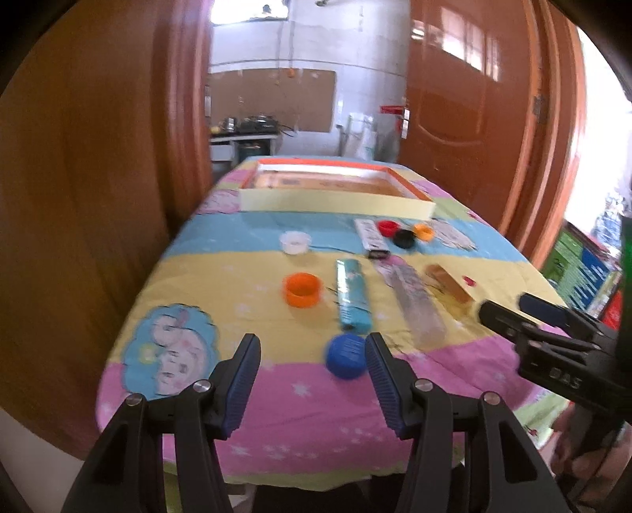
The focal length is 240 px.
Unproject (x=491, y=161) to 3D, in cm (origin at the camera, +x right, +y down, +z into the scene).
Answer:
(58.2, -37.3, 56.9)

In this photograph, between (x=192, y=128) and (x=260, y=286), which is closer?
(x=260, y=286)

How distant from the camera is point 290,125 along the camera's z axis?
6.489ft

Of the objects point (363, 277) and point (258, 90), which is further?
point (258, 90)

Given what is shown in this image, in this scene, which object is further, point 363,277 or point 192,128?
point 192,128

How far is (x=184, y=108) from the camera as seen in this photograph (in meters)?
0.259

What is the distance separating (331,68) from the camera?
1.644 metres

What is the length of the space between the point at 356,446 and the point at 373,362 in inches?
2.19

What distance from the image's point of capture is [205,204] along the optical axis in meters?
0.337

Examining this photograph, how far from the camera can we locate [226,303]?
18.2 centimetres

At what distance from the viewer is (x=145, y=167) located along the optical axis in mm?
207

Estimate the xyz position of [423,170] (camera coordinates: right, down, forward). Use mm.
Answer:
(519, -500, 989)

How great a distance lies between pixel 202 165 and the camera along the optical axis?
0.366 m

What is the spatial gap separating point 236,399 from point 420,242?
0.925ft

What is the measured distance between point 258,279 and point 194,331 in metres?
0.074

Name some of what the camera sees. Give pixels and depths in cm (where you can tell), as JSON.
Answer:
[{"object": "clear bottle", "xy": [419, 304]}, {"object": "blue cap", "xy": [346, 355], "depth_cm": 13.7}, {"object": "white cap", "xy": [295, 242], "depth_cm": 24.6}, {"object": "teal tube", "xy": [352, 296], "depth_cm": 18.5}, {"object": "orange cap", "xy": [302, 290], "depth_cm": 19.5}]

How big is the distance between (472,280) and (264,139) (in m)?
1.910

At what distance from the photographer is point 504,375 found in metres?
0.132
